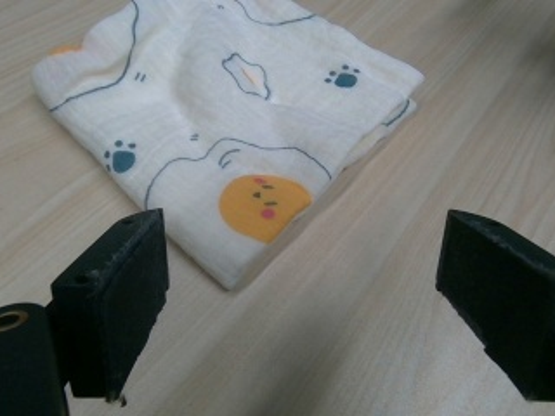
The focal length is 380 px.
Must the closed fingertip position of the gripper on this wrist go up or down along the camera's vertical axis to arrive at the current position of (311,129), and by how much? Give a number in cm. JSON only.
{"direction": "up", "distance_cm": 4.6}

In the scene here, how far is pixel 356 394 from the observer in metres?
0.129

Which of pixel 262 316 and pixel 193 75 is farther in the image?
pixel 193 75

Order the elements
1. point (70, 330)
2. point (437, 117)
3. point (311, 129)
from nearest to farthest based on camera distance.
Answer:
1. point (70, 330)
2. point (311, 129)
3. point (437, 117)

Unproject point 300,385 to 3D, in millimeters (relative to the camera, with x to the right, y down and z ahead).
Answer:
(8, 61, 129)

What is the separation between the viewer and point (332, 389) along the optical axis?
0.423ft

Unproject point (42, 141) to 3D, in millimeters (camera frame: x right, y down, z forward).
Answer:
(-113, -32, 178)

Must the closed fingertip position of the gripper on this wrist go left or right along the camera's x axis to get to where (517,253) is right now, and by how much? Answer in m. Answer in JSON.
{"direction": "right", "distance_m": 0.039}

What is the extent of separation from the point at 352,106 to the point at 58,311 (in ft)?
0.556

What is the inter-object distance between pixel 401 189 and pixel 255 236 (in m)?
0.076

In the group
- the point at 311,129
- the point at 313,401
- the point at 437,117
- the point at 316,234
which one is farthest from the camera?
the point at 437,117

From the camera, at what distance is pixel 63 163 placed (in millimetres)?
171

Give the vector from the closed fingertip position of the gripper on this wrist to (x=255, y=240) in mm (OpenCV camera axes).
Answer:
(-16, 5, 35)

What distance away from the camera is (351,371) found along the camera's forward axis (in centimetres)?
13.3

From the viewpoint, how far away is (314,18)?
220mm

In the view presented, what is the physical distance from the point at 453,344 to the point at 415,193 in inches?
2.71

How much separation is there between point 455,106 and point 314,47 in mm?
87

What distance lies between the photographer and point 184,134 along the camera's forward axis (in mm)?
174

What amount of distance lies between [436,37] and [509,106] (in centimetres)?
7.1

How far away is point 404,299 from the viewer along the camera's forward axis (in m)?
0.149

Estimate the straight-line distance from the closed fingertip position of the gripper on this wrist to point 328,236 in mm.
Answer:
50

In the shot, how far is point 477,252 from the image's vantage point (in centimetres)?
8.3

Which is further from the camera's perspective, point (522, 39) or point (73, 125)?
point (522, 39)

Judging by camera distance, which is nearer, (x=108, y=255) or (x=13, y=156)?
(x=108, y=255)

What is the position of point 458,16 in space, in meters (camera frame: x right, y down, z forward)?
(0.129, -0.136, 0.268)

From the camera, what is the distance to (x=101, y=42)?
19.2 cm

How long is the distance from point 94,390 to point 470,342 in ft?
0.427
